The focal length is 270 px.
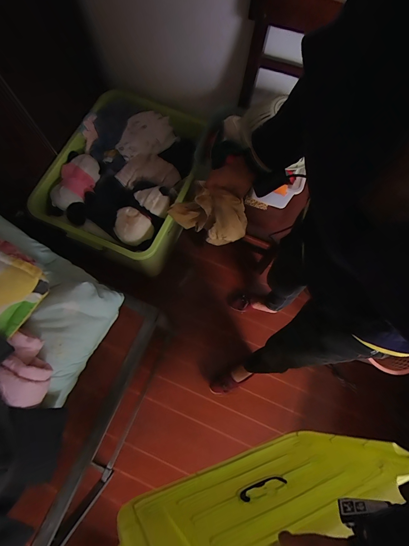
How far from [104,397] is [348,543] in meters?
0.496

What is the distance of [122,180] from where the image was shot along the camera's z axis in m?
1.006

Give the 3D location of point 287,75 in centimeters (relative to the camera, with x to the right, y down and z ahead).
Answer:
(26.0, -62.0, 84.6)

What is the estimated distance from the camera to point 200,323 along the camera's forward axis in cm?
128.4

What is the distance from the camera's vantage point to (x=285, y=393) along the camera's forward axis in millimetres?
1154

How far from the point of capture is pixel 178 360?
3.867 feet

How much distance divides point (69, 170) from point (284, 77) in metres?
0.779

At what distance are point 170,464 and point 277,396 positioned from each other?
51.0 cm

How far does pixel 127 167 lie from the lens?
100.9 centimetres

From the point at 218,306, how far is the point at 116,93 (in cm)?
100.0

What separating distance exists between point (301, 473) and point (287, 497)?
4.32 inches

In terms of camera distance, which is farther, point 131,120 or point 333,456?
point 131,120

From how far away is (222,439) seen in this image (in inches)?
43.90

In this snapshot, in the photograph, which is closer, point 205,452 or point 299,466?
point 299,466

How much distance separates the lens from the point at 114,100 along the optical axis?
3.481 ft

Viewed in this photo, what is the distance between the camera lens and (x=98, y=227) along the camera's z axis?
0.986 meters

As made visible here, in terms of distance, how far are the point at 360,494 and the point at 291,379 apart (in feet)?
2.145

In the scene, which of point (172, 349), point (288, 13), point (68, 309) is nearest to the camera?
point (68, 309)

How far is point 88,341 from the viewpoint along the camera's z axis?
0.528m

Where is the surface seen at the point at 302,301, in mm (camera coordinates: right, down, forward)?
(436, 126, 1197)

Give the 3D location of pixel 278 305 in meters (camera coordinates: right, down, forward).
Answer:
(0.294, 0.127, 1.067)

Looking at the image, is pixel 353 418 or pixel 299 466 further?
pixel 353 418

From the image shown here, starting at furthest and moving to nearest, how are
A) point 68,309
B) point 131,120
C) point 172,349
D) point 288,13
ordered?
point 172,349
point 131,120
point 288,13
point 68,309
